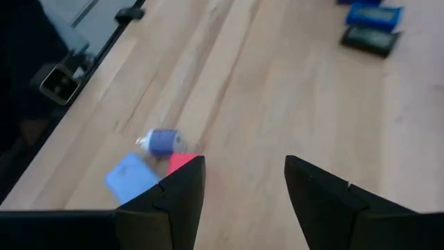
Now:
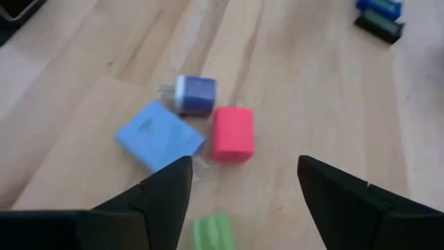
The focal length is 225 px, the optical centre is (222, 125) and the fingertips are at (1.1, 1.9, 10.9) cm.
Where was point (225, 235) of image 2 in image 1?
out of view
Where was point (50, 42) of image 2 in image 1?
[84, 113]
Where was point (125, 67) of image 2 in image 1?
[126, 124]
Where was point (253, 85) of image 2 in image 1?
[220, 126]
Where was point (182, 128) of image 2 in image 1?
[145, 172]
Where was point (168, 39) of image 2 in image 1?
[158, 96]
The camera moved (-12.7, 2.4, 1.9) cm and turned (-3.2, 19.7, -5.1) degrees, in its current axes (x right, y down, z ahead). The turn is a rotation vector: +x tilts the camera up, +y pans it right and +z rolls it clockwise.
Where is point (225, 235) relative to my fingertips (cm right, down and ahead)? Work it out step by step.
Match in image 1: out of view, so can't triangulate
Depth ≈ 15.2 cm
Right of the camera = (x − centre x) × depth ÷ focal length = (225 − 222) × 15.2 ÷ 225 = 0.2 cm
Down from the camera = (y − centre y) × depth ÷ focal length = (235 − 125) × 15.2 ÷ 225 = 7.4 cm
Offset = (right, down, depth) − fingertips = (0.2, 7.4, 15.2) − (1.1, 1.9, 10.9) = (-0.9, 5.5, 4.3) cm
Would the fingertips close on that exact spot? no
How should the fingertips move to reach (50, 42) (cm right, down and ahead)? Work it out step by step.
Match in image 1: (84, 113)
Lens distortion: small
Corrected for the turn = (84, 113) rotated by (3.2, -19.7, 5.1) degrees = (-57, 72)
Disparity in x = -57 − 50 = -107 px
Pixels from centre = -57 − 222 = -279 px
Depth = (focal length × move right − pixels from centre × move ahead) ÷ disparity = (225 × (-12.7) − (-279) × 1.9) ÷ (-107) = (-2857.5 − (-530.1)) ÷ (-107) = -2327.4 ÷ (-107) = 21.8 cm
Right of the camera ≈ -16.9 cm
Down from the camera ≈ -8.2 cm
Offset = (right, down, depth) − fingertips = (-16.9, -8.2, 21.8) − (1.1, 1.9, 10.9) = (-18.0, -10.1, 10.9) cm
Would the fingertips close on that exact spot? no
